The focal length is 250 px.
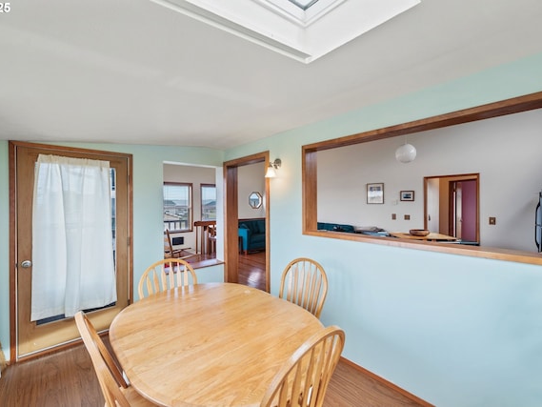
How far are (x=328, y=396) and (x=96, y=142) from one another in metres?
3.27

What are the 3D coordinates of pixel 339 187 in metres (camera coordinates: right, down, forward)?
(1.70, -0.40, 6.24)

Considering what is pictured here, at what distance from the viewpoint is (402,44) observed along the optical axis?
1.25 metres

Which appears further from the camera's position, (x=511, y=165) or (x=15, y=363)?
(x=511, y=165)

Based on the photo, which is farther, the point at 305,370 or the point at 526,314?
the point at 526,314

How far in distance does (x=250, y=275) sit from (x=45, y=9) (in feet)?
15.6

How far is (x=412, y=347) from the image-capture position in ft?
6.21

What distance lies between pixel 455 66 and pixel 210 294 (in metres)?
2.26

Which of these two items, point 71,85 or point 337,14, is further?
point 71,85

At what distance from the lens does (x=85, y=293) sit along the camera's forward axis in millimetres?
2665

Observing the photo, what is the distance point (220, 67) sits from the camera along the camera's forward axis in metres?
1.38

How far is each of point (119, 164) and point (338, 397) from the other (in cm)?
316

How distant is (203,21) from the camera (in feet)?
3.36

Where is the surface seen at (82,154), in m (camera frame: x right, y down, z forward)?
(-2.03, -0.52, 2.71)

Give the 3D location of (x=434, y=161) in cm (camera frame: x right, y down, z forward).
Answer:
(305, -78, 468)

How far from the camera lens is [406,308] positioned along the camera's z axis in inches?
76.1

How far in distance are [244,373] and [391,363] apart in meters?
1.53

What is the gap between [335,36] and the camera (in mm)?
1214

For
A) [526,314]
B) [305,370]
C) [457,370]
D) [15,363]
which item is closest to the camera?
[305,370]

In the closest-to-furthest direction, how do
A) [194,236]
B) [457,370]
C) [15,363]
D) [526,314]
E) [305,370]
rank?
[305,370], [526,314], [457,370], [15,363], [194,236]

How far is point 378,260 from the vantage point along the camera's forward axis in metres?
2.09

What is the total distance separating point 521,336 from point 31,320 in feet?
12.7

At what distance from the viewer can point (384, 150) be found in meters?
5.32
